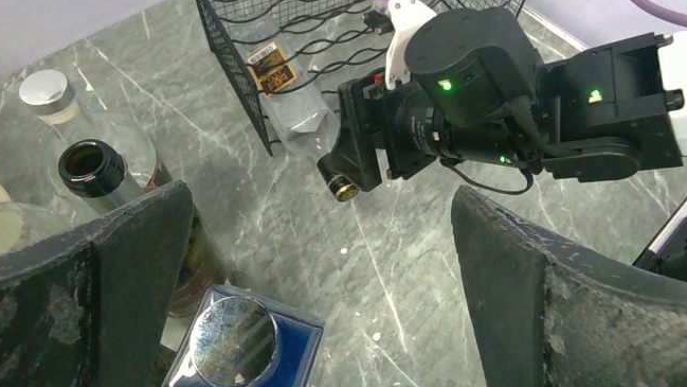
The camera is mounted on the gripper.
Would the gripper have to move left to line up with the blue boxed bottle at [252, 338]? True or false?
true

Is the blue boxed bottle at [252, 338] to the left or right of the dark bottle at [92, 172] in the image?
right

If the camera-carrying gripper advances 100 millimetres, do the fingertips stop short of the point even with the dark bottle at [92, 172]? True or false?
false

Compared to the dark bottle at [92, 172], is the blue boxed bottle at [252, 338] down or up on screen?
down

